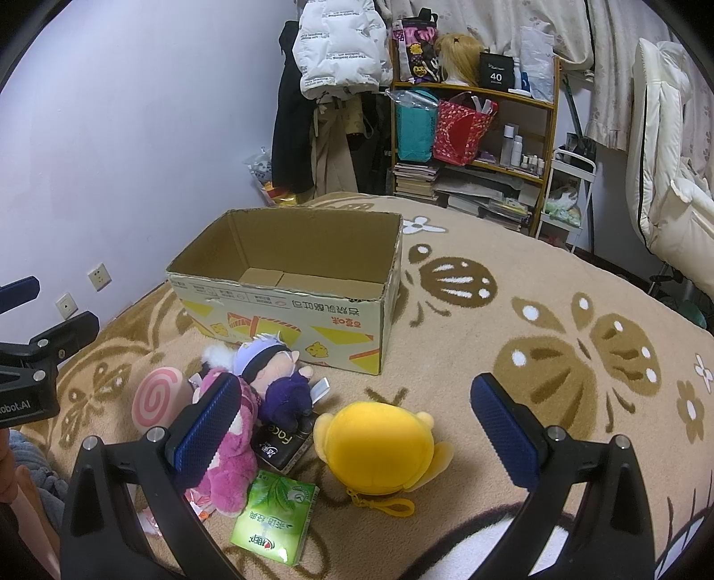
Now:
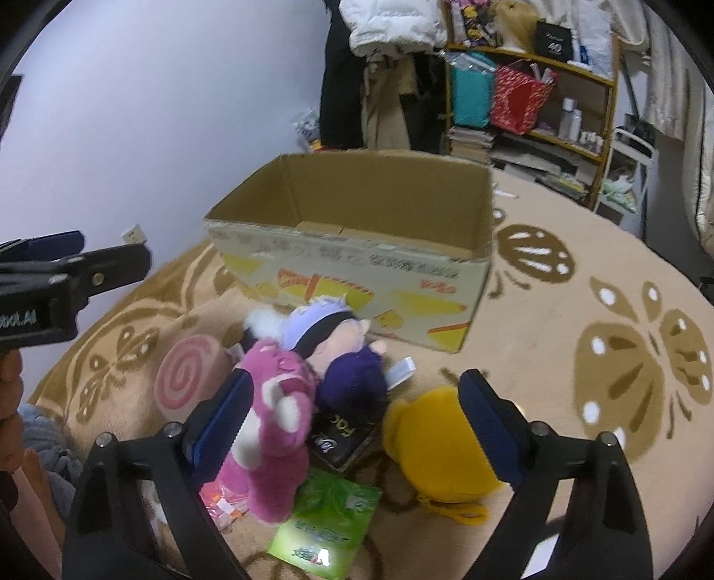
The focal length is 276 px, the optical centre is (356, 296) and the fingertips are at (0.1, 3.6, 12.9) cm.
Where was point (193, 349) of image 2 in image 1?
[162, 378]
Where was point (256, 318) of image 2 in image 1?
[211, 353]
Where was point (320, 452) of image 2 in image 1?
[265, 457]
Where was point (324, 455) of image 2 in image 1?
[269, 459]
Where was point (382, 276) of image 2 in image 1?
[304, 316]
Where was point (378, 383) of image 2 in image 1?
[305, 400]
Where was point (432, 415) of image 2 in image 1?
[354, 424]
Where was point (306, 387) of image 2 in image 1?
[250, 404]
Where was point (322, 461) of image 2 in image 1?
[268, 464]
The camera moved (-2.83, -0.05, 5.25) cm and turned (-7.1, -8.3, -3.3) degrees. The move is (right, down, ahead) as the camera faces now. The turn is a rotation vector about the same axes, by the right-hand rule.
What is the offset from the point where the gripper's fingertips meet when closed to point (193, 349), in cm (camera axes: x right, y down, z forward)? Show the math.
In image 1: (162, 378)
Lens distortion: too large to triangulate
Depth by eye ≈ 19.2 cm
Right of the camera ≈ -13.2 cm
Down from the camera ≈ 4.3 cm
From the fingertips = (right, down, depth) - fingertips = (-13.2, 4.3, 19.2) - (0.1, 3.6, 12.9) = (-13.3, 0.7, 6.3) cm
Between the fingers? no
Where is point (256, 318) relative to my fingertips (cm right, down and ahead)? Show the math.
In image 1: (211, 353)
Lens distortion: too large to triangulate
Depth by eye ≈ 22.3 cm
Right of the camera ≈ -8.5 cm
Down from the camera ≈ 1.9 cm
From the fingertips = (right, down, depth) - fingertips = (-8.5, 1.9, 22.3) - (0.1, 3.6, 12.9) = (-8.6, -1.7, 9.4) cm
Between the fingers? no
